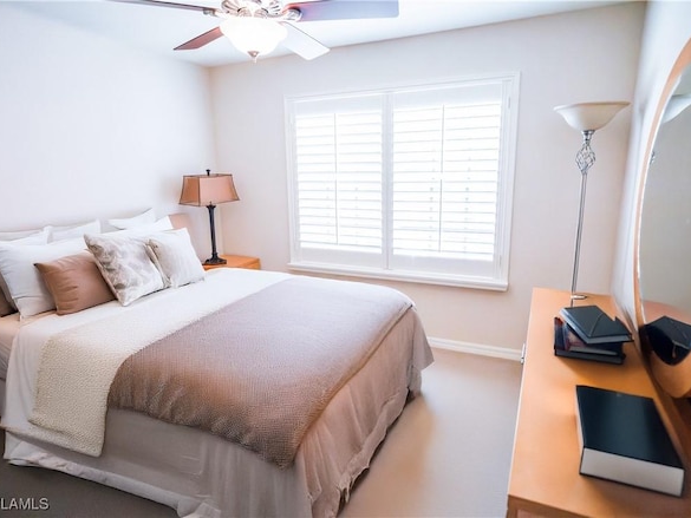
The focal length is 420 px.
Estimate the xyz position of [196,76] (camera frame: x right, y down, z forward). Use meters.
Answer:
(-1.36, -1.67, 3.83)

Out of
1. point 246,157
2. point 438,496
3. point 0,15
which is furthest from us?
point 246,157

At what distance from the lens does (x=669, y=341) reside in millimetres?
1235

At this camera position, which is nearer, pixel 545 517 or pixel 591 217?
pixel 545 517

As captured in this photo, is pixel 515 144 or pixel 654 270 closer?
pixel 654 270

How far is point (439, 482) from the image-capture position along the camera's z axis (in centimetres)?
199

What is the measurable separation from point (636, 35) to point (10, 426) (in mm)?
4076

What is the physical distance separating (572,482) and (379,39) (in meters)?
3.12

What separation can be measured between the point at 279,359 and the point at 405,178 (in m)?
2.06

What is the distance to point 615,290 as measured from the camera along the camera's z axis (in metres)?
2.54

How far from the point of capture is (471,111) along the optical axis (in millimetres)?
3042

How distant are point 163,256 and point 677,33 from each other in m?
2.87

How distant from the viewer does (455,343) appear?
3423 mm

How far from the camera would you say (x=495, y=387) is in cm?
283

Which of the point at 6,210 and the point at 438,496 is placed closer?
the point at 438,496

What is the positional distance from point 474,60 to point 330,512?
115 inches

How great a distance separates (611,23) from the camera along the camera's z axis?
2610mm

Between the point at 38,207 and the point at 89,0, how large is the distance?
1.31 m

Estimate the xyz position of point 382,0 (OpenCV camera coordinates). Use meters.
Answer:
(0.14, -1.02, 1.66)

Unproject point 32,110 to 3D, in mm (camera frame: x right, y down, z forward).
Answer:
(-2001, -952, 2673)

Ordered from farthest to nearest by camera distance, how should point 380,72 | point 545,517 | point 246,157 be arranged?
point 246,157, point 380,72, point 545,517

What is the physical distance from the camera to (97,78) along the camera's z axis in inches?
119

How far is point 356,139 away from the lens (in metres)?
3.45
